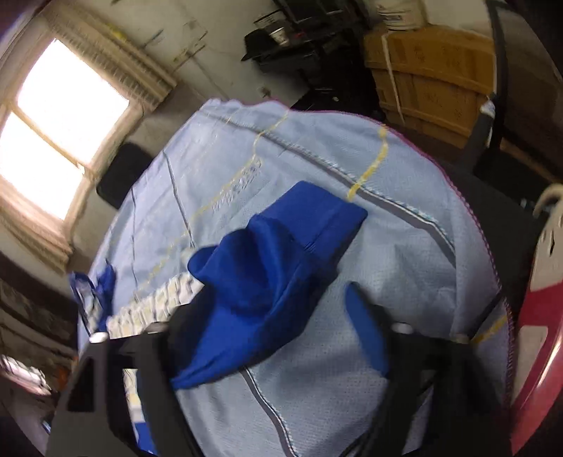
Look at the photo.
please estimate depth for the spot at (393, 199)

12.2 cm

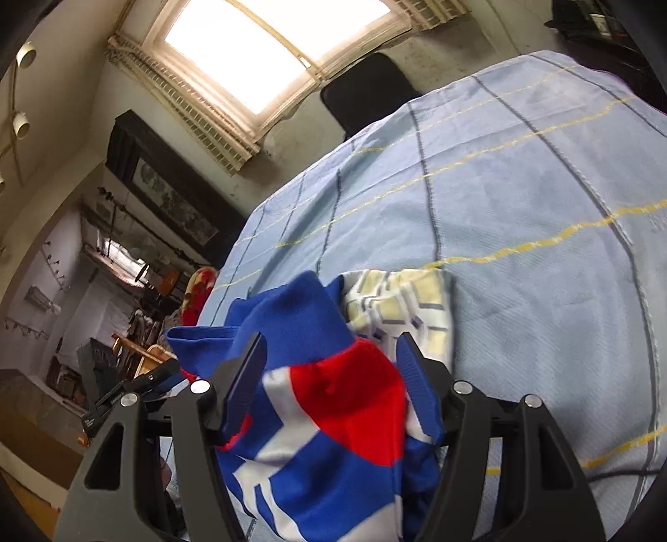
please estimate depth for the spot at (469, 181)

23.5 cm

